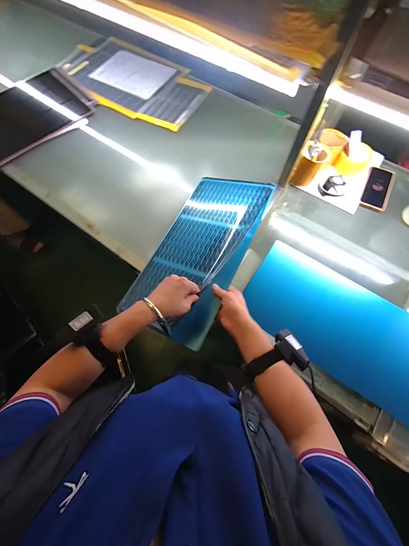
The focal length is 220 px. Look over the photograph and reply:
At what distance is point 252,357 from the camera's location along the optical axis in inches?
15.78

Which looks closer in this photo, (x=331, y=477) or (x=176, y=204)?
(x=331, y=477)

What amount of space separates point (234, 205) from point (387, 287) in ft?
1.583

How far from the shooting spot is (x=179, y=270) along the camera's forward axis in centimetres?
58.1

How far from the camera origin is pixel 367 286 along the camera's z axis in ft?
2.041

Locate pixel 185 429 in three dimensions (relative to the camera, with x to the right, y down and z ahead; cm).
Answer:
(-1.9, 16.1, 22.8)

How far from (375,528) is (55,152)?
111.8cm

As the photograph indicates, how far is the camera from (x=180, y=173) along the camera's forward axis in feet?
2.759

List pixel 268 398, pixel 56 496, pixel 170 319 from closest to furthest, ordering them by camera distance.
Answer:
pixel 56 496
pixel 268 398
pixel 170 319

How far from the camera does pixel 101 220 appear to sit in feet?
2.610

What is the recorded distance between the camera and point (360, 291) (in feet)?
2.036

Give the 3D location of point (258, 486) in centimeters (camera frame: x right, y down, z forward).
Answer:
(4.3, 17.2, 17.8)

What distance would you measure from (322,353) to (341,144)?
0.642m

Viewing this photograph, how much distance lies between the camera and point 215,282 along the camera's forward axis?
522 millimetres

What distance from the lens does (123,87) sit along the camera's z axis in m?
0.906

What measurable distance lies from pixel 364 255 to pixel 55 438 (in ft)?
2.580

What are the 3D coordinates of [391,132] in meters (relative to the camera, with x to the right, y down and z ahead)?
(0.668, -0.504, 0.792)

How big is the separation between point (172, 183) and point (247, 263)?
1.499 feet

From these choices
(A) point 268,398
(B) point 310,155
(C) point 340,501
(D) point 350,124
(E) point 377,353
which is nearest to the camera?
(C) point 340,501

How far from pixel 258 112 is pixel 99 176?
57.3 cm

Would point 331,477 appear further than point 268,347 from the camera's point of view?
No

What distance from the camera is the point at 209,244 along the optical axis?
0.601 meters
